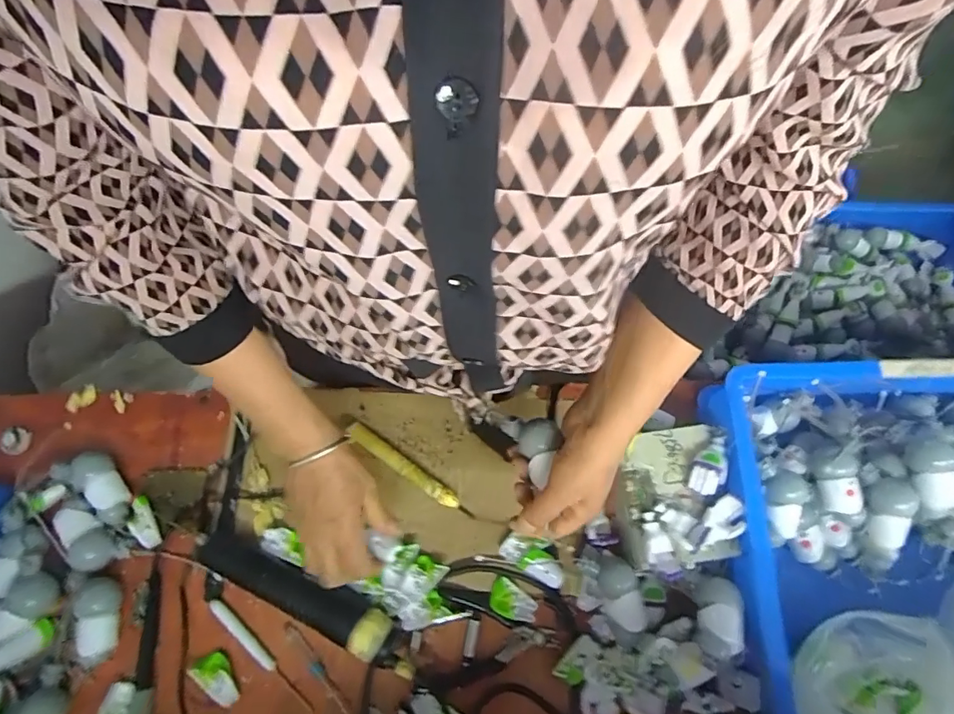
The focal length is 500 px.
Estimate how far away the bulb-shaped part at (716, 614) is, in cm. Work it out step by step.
Edge pixels: (718, 576), (721, 661)
Real size across the view ≈ 7.3 cm
Size in the image = √((721 − 718)² + (661 − 576)²) = 85 px
Distance from the camera = focal length × real size ÷ size in the image = 500 × 7.3 ÷ 85 = 42.9 cm
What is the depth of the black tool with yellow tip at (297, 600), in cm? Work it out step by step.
Edge pixels: (208, 536), (387, 643)
Real size across the view ≈ 18.9 cm
Size in the image = √((387 − 208)² + (643 − 536)²) = 209 px
Distance from the camera = focal length × real size ÷ size in the image = 500 × 18.9 ÷ 209 = 45.2 cm
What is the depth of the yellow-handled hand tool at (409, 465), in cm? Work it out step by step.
Edge pixels: (346, 426), (475, 517)
Real size across the view ≈ 15.9 cm
Size in the image = √((475 − 346)² + (517 − 426)²) = 158 px
Distance from the camera = focal length × real size ÷ size in the image = 500 × 15.9 ÷ 158 = 50.3 cm
